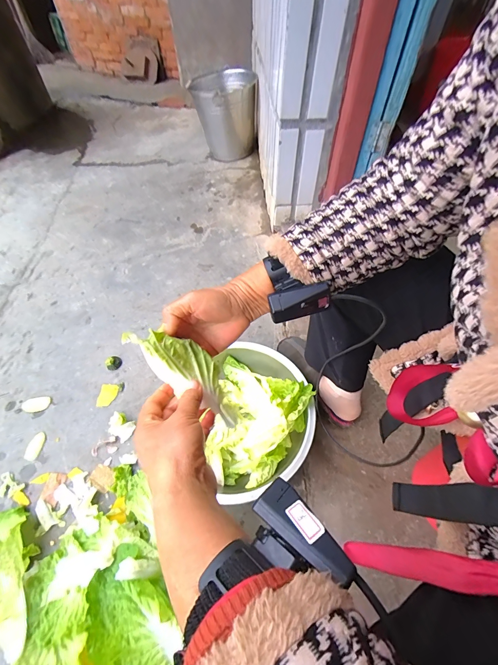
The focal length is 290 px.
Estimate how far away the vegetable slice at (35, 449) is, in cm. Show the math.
Edges: (42, 432), (28, 461)
True size ≈ 7.9 cm
Apparent size = √((42 - 28)² + (461 - 432)²) = 32 px
Distance = focal length · true size / apparent size = 290 · 7.9 / 32 = 71.6 cm
